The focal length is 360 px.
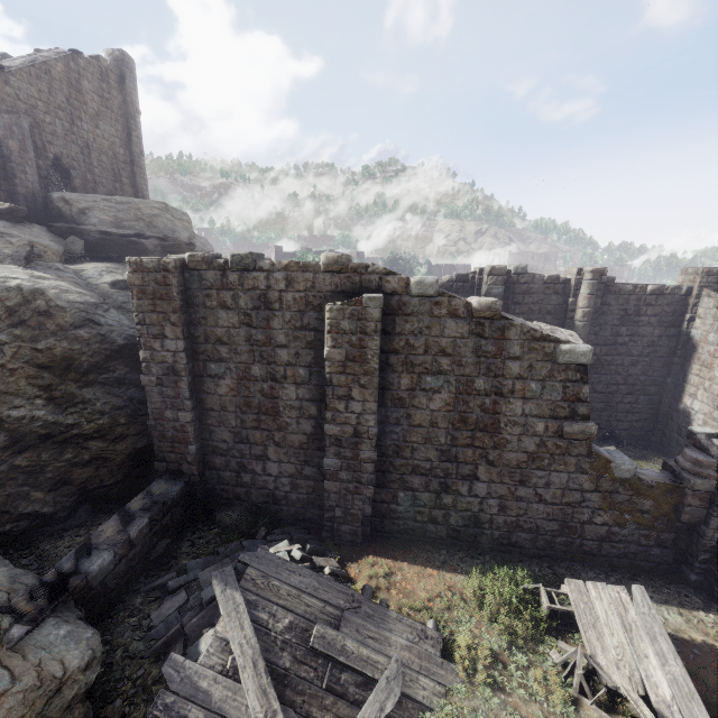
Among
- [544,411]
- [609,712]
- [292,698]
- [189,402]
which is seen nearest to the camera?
[292,698]

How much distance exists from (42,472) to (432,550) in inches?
418

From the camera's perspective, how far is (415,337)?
8.69 metres

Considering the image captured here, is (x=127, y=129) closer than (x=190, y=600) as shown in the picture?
No

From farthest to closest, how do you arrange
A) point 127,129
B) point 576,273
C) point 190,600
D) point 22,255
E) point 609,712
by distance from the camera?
point 127,129, point 576,273, point 22,255, point 190,600, point 609,712

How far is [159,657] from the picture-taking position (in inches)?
262

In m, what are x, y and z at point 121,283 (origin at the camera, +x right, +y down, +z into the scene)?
(-8.89, -2.84, 13.45)

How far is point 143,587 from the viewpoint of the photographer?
8.18m

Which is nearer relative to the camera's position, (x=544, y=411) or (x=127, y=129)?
(x=544, y=411)

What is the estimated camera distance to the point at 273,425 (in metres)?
9.82

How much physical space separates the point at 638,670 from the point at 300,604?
20.4 feet

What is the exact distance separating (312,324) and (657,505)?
966cm

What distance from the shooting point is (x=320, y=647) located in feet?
20.0

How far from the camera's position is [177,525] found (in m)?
9.80

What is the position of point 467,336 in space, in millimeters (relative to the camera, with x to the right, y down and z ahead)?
(2570, -546, 8523)

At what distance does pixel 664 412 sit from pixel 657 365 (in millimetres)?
2305

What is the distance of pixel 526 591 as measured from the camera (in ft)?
26.5

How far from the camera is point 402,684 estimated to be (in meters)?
6.14

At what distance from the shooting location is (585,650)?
7.18 m

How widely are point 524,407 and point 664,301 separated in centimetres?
1275

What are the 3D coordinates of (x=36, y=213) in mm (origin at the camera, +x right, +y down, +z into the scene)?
(-16200, -7297, 18031)

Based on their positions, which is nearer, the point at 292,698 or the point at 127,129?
the point at 292,698

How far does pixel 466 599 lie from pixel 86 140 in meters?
29.5
